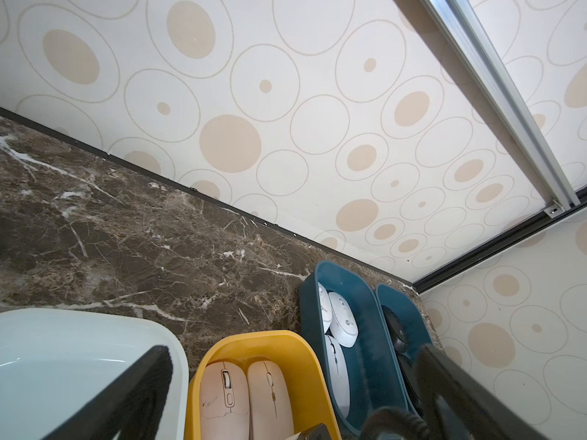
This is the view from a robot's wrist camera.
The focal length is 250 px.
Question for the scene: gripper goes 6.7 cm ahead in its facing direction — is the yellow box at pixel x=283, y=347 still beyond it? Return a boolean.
True
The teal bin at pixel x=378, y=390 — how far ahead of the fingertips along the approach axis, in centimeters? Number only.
18.4
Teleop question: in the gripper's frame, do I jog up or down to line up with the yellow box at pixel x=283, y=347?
down
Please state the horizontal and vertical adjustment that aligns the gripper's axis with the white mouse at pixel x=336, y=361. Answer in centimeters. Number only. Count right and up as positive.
7.2, -27.4
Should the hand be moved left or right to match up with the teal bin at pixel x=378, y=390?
right
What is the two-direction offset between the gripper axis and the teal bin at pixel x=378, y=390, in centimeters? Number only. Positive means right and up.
14.7, -33.6
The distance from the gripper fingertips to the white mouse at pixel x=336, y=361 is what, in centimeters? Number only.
34.1
